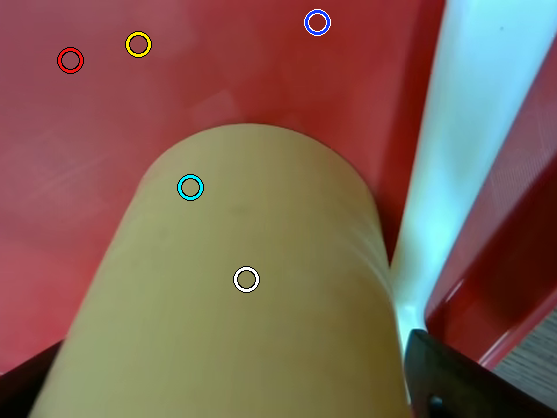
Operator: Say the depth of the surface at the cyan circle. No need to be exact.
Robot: approximately 8 cm
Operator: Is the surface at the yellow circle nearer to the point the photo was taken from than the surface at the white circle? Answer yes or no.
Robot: no
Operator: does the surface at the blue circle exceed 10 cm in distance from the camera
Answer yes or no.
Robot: no
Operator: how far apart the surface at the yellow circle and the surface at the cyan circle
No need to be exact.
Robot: approximately 4 cm
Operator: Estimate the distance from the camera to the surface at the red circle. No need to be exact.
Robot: approximately 9 cm
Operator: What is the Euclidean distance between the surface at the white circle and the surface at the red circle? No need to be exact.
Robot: approximately 7 cm
